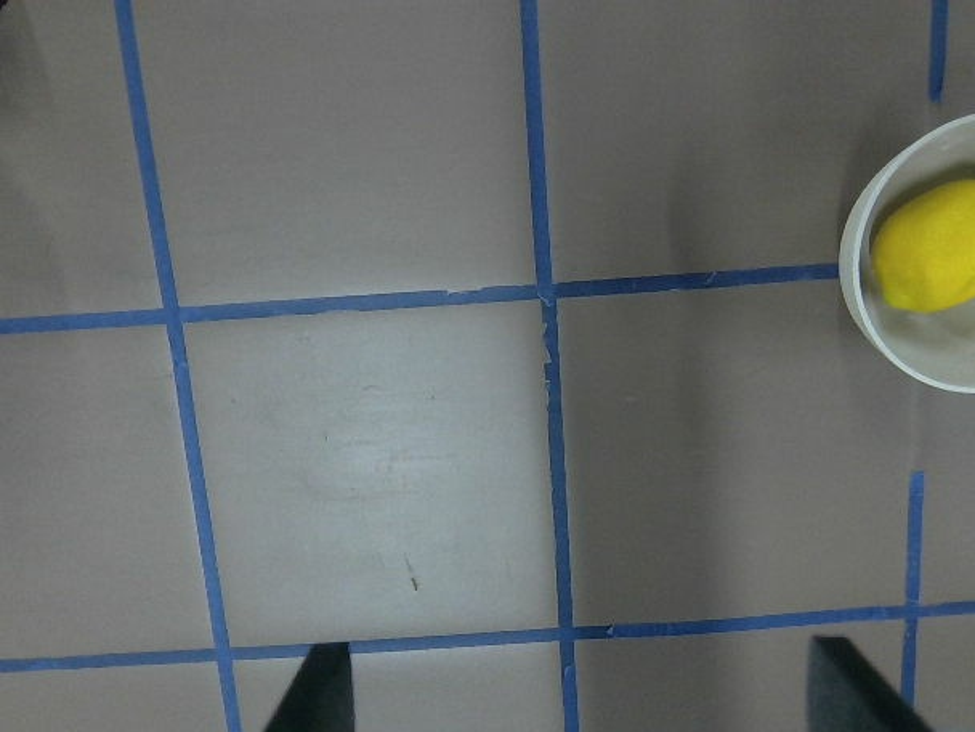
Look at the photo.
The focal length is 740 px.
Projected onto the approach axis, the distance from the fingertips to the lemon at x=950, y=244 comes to 0.27 meters.
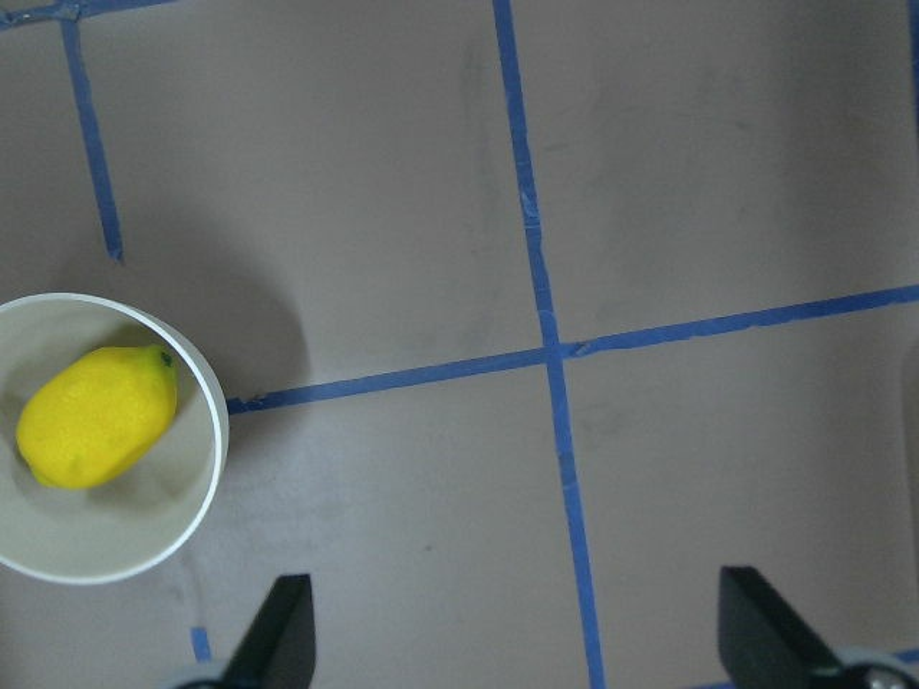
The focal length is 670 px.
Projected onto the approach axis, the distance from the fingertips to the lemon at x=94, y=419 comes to 0.22 meters.
